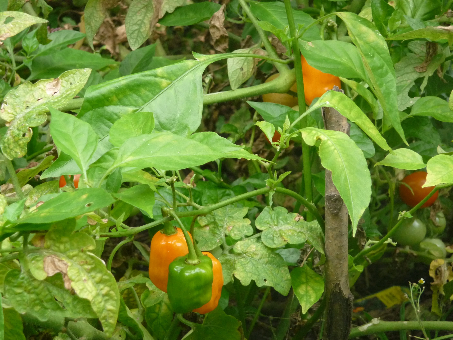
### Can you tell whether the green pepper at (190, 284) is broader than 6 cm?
nope

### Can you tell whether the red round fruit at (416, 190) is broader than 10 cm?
nope

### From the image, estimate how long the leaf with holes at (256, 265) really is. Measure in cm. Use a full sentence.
The span of the leaf with holes at (256, 265) along its longest direction is 7.2 cm.

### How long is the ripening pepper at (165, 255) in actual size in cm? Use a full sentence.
At full length, the ripening pepper at (165, 255) measures close to 5.9 cm.

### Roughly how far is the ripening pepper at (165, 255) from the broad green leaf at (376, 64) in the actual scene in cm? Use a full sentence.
As the crow flies, the ripening pepper at (165, 255) to the broad green leaf at (376, 64) is 26.9 cm.

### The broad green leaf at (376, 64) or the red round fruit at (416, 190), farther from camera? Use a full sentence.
In terms of distance to the camera, between the broad green leaf at (376, 64) and the red round fruit at (416, 190) the larger belongs to the red round fruit.

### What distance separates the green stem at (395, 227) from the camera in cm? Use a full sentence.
Measured from the camera, the green stem at (395, 227) is 62.6 cm away.

